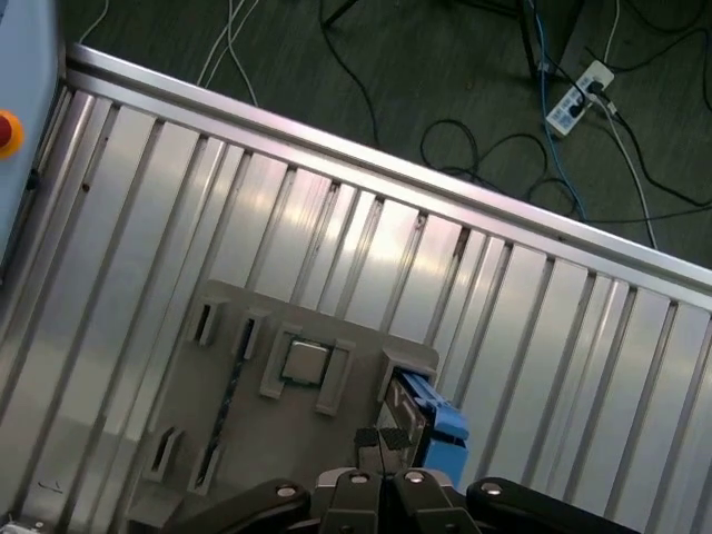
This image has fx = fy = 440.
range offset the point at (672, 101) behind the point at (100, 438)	91cm
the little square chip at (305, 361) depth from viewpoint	36cm
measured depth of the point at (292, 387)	36cm
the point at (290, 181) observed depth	38cm
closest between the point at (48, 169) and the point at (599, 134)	the point at (48, 169)
